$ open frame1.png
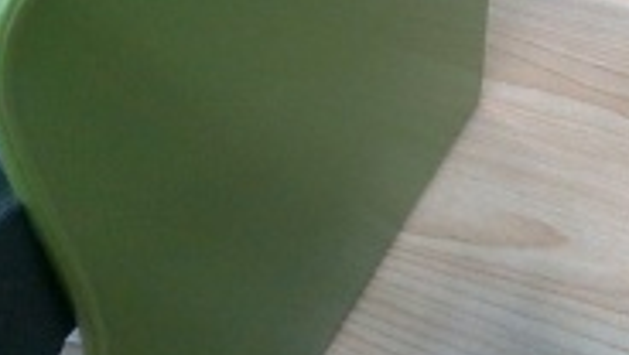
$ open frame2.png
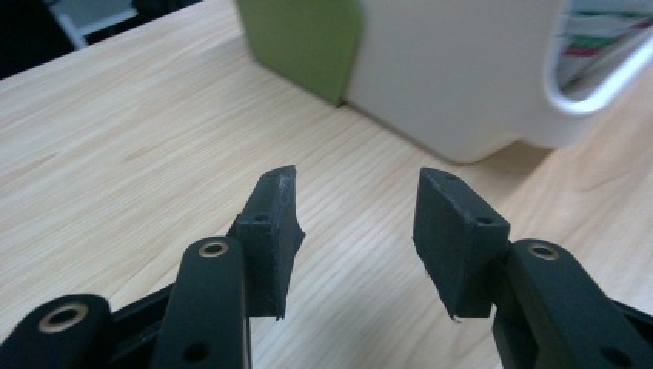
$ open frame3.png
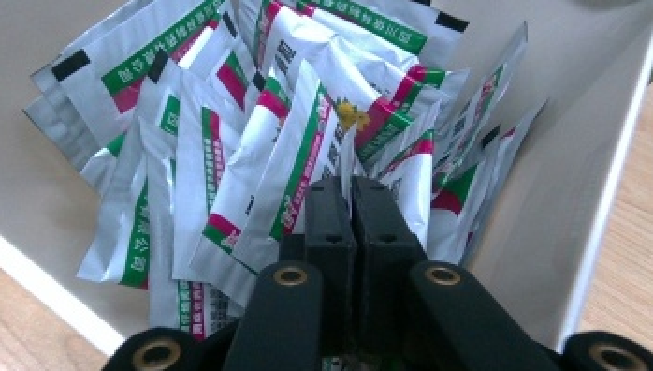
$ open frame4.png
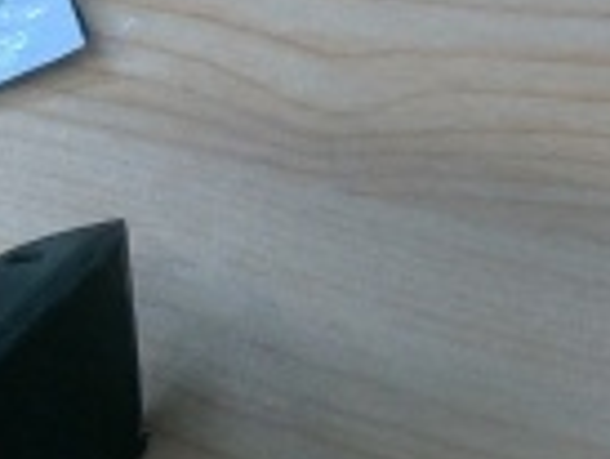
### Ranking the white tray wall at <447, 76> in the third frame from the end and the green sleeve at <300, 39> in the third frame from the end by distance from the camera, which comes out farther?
The green sleeve, I'd say.

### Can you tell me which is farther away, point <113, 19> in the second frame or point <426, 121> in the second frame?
Point <113, 19> in the second frame is farther.

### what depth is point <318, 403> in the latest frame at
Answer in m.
Point <318, 403> in the latest frame sits about 0.104 m away.

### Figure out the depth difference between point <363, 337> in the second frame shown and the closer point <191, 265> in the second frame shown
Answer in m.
Looks like 0.066 m.

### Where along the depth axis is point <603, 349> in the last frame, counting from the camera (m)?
Estimated at 0.103 m.

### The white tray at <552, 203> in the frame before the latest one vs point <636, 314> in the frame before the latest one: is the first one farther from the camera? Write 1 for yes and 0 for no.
0

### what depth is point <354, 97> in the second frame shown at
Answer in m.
Roughly 0.221 m.

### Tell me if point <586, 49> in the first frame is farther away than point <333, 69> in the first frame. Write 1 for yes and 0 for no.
1

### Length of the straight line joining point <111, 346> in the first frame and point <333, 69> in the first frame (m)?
Looks like 0.059 m.

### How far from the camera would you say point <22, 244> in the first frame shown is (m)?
0.075 m.

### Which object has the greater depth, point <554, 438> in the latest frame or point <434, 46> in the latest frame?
Point <434, 46> in the latest frame.

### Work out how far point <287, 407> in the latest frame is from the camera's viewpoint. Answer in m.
Maybe 0.104 m.

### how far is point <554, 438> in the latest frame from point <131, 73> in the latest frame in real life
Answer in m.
My estimate is 0.070 m.

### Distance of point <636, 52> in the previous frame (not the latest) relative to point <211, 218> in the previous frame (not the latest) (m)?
0.113 m or so.

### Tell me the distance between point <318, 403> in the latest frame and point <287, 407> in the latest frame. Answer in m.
About 0.003 m.

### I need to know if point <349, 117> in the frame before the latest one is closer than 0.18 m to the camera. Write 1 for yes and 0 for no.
1

